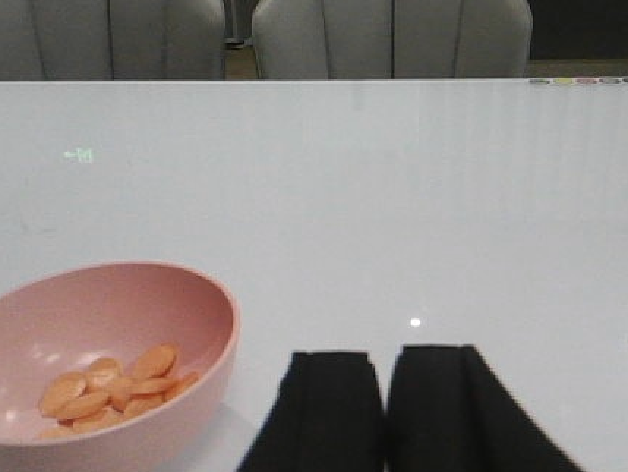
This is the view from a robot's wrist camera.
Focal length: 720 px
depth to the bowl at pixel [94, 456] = 27.8 centimeters
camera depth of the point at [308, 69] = 121.5 centimeters
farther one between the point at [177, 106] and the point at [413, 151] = the point at [177, 106]
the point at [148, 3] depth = 128.0 centimeters
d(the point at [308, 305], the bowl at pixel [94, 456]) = 19.1 centimeters
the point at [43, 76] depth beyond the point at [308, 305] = 88.1 centimeters
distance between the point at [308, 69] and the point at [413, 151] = 59.5 centimeters
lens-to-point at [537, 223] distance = 52.8 centimeters
